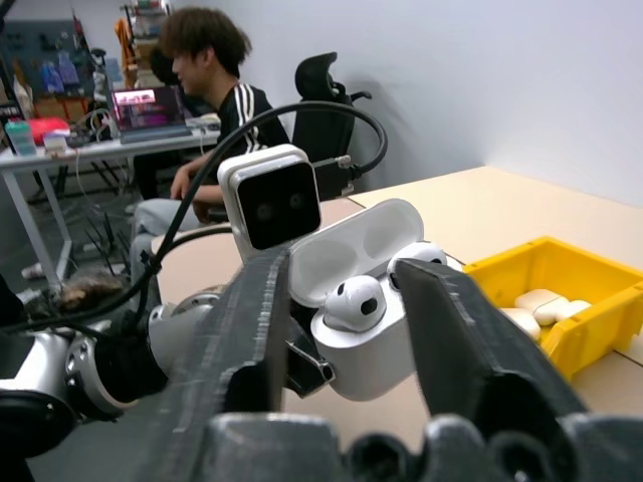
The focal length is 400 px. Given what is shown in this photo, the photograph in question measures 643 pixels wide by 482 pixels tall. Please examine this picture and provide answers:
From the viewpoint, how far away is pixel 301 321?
0.18 meters

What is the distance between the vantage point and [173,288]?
532 millimetres

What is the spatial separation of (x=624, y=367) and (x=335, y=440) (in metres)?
0.41

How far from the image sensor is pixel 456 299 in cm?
7.1

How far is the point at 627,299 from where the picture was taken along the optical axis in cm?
31.8

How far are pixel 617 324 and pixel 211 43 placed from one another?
1.05 meters

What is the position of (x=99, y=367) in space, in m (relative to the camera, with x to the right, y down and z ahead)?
(-0.149, 0.087, 0.270)

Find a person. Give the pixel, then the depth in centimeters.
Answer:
(207, 80), 107.5 centimeters

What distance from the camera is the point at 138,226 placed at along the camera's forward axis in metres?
1.25

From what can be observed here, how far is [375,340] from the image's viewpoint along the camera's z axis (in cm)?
15.9

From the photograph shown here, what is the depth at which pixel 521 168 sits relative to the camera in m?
0.85

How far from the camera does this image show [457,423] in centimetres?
4.9

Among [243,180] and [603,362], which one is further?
[603,362]

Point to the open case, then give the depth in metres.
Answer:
(367, 351), 0.159 metres

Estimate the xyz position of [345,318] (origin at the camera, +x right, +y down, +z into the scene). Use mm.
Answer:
(12, 32, 164)

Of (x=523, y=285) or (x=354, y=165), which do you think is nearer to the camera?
(x=354, y=165)

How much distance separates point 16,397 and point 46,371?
0.92 inches

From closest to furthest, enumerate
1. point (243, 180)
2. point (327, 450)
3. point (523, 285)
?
1. point (327, 450)
2. point (243, 180)
3. point (523, 285)
